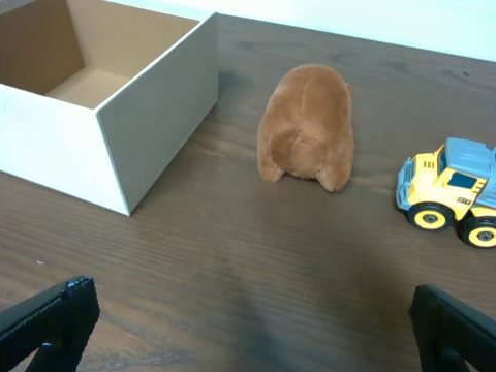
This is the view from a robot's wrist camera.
Q: If a pan meant to centre the box at pixel x=71, y=82 went the wrong way, which edge of the view would the box at pixel x=71, y=82 drift toward, left or right?
A: left
Q: If the truck and the brown plush were packed in a box in reverse order from how the photo shows them, which side would the brown plush be on, right or left?
A: right
Q: In standard image coordinates, where y grows downward, which of the truck or the brown plush has the larger y value?
A: the truck
Q: Is the strip of image to the left of the truck narrower than the strip to its right?
A: no
Q: Swiping the brown plush away from the gripper: left or right, from the camera's view?
A: right
Q: If the items were listed from top to bottom as they appear in the image, would the brown plush come after the truck?
A: no
